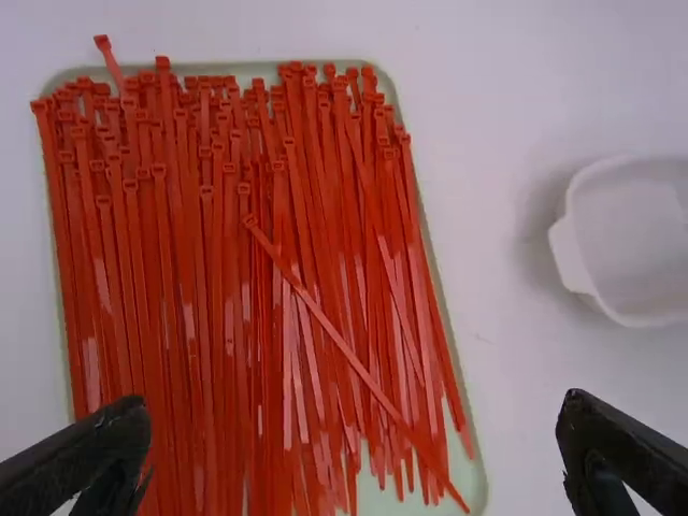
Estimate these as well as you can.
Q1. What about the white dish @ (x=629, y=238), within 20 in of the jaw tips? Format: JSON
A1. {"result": true}

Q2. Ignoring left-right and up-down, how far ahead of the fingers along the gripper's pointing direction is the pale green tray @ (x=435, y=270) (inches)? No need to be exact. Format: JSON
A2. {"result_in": 9}

